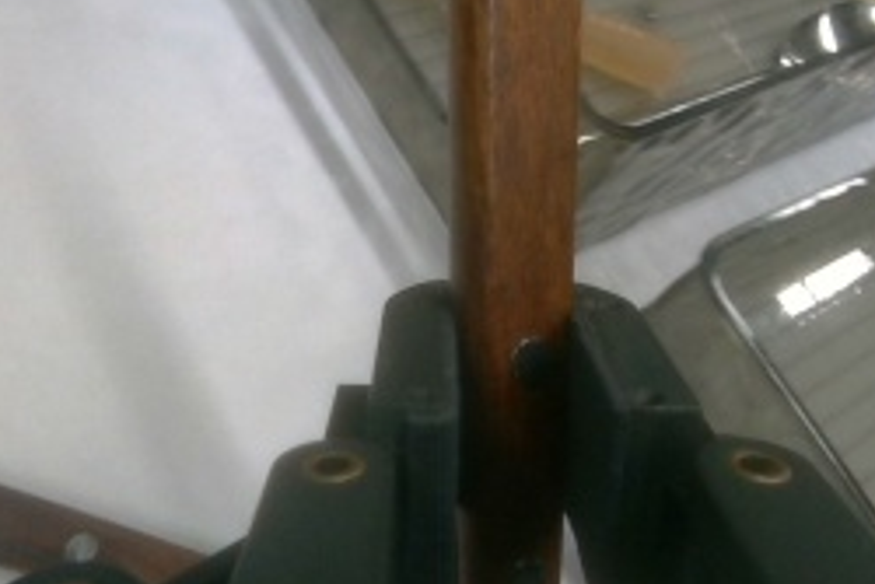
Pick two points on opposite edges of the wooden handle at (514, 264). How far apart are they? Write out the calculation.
Physical span ≈ 1.3 cm
Opposite edges: (453, 264), (572, 264)
Apparent span = 572 - 453 = 119 px
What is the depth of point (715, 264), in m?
0.156
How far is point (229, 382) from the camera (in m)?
0.191
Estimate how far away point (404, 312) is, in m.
0.090
